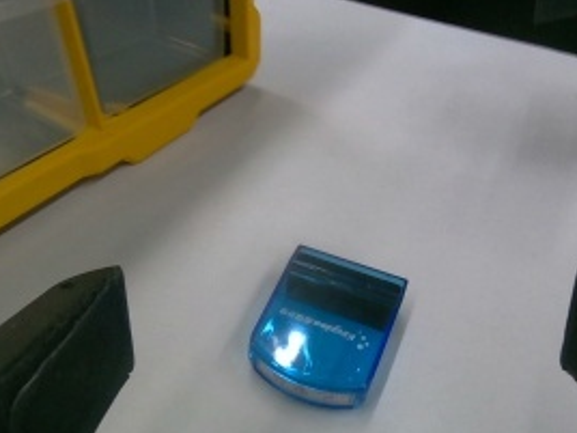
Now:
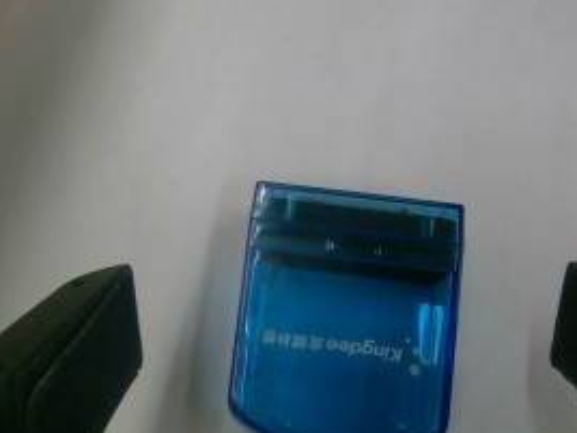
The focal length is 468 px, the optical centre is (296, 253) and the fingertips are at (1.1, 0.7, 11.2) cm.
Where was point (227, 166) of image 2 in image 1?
[283, 247]
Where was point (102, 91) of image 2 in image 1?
[226, 200]
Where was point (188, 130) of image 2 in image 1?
[266, 227]
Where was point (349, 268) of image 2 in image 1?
[337, 296]
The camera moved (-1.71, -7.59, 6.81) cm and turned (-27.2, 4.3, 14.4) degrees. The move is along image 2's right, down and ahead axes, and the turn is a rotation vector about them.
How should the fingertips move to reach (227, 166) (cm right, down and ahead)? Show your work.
In image 1: (283, 247)
Lens distortion: small
With the camera's turn undone = (283, 247) rotated by (27.2, -4.3, -14.4) degrees = (211, 16)
Parallax in y = 16 - 166 = -150 px
Pixels from centre = 16 - 253 = -237 px
Depth = (focal length × move down - pixels from centre × move ahead) / parallax = (468 × (-7.59) - (-237) × 6.81) / (-150) = (-3552.12 - (-1613.97)) / (-150) = -1938.15 / (-150) = 12.9 cm
Right of the camera = (x - centre x) × depth / focal length = (227 - 296) × 12.9 / 468 = -1.9 cm
Down from the camera = (y - centre y) × depth / focal length = (166 - 253) × 12.9 / 468 = -2.4 cm
From the fingertips = (right, down, depth) - fingertips = (-1.9, -2.4, 12.9) - (1.1, 0.7, 11.2) = (-3.0, -3.1, 1.7) cm
Between the fingers? no
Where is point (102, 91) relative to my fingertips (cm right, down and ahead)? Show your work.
In image 1: (226, 200)
Lens distortion: small
With the camera's turn undone = (226, 200) rotated by (27.2, -4.3, -14.4) degrees = (128, -29)
Parallax in y = -29 - 91 = -120 px
Pixels from centre = -29 - 253 = -282 px
Depth = (focal length × move down - pixels from centre × move ahead) / parallax = (468 × (-7.59) - (-282) × 6.81) / (-120) = (-3552.12 - (-1920.42)) / (-120) = -1631.7 / (-120) = 13.6 cm
Right of the camera = (x - centre x) × depth / focal length = (102 - 296) × 13.6 / 468 = -5.6 cm
Down from the camera = (y - centre y) × depth / focal length = (91 - 253) × 13.6 / 468 = -4.7 cm
From the fingertips = (right, down, depth) - fingertips = (-5.6, -4.7, 13.6) - (1.1, 0.7, 11.2) = (-6.7, -5.4, 2.4) cm
Between the fingers? no
